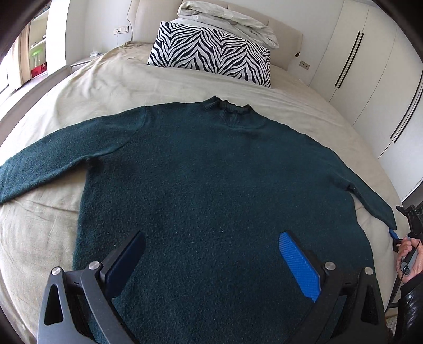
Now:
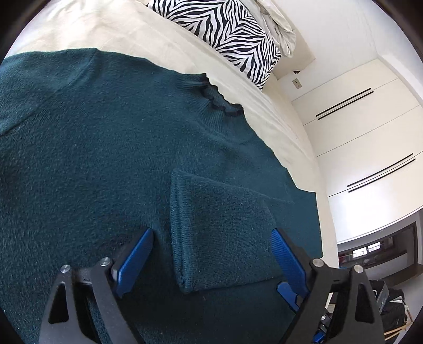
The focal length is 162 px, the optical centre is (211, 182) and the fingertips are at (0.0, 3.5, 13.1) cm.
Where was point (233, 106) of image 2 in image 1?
[244, 108]
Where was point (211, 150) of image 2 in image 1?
[236, 135]
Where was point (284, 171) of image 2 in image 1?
[303, 136]
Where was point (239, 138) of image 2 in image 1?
[255, 125]
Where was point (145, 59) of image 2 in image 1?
[175, 102]
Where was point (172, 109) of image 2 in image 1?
[204, 122]
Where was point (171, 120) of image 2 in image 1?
[206, 127]
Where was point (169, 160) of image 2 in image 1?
[212, 145]
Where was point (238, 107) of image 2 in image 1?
[248, 107]
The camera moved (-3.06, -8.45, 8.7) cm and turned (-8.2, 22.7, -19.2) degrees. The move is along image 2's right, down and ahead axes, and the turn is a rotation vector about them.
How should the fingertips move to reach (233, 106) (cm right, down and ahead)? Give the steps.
In image 1: (244, 108)
Lens distortion: too large to triangulate
Estimated depth ≈ 24.0 cm
Right of the camera ≈ 3.6 cm
Down from the camera ≈ -12.3 cm
Offset = (right, down, depth) − fingertips = (3.6, -12.3, 24.0) − (0.0, 3.5, 13.1) = (3.6, -15.8, 10.9) cm
Between the fingers? no
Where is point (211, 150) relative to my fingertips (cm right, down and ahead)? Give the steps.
In image 1: (236, 135)
Lens distortion: small
With the camera's turn undone = (236, 135) rotated by (8.2, -22.7, 19.2) degrees = (191, 109)
Parallax in y = 109 − 150 = -41 px
Pixels from centre = 109 − 182 = -73 px
Depth = (focal length × move down − pixels from centre × move ahead) ÷ parallax = (162 × (-8.45) − (-73) × 8.7) ÷ (-41) = (-1368.9 − (-635.1)) ÷ (-41) = -733.8 ÷ (-41) = 17.9 cm
Right of the camera ≈ 0.0 cm
Down from the camera ≈ -3.7 cm
Offset = (right, down, depth) − fingertips = (0.0, -3.7, 17.9) − (0.0, 3.5, 13.1) = (0.0, -7.2, 4.8) cm
Between the fingers? no
